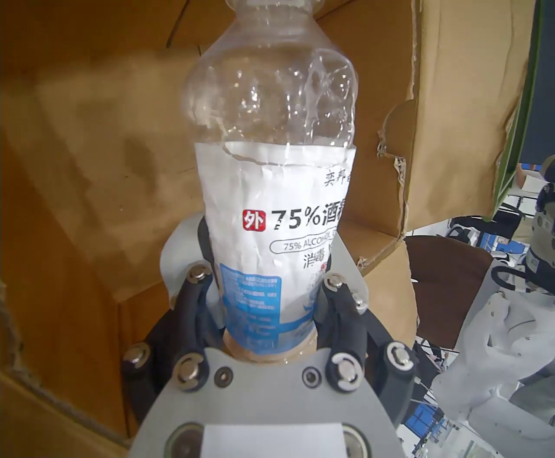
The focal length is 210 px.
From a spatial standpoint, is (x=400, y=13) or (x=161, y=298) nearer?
(x=400, y=13)

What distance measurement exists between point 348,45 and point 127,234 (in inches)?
11.27

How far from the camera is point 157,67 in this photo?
0.18m

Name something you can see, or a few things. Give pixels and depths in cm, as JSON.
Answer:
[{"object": "box wall", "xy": [87, 172], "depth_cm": 17.8}, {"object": "bottle", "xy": [277, 181], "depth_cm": 6.5}]

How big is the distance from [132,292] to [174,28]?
25.4 centimetres

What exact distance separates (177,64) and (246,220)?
213mm

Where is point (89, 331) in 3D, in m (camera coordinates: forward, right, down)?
(0.141, -0.130, 0.072)

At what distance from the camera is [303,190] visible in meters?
0.07

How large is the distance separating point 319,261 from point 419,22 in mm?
206

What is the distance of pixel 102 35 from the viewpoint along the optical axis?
130 millimetres

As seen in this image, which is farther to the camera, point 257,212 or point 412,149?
point 412,149

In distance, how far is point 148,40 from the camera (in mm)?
155

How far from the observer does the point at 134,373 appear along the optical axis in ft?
0.20

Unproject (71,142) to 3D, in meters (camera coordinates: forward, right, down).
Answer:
(0.164, -0.168, -0.075)

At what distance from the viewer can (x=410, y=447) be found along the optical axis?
103.29 inches

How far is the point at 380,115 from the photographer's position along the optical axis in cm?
19.7

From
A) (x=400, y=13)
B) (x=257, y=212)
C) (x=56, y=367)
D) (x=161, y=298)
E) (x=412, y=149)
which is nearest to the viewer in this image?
(x=257, y=212)

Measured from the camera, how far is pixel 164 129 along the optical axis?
0.668 ft
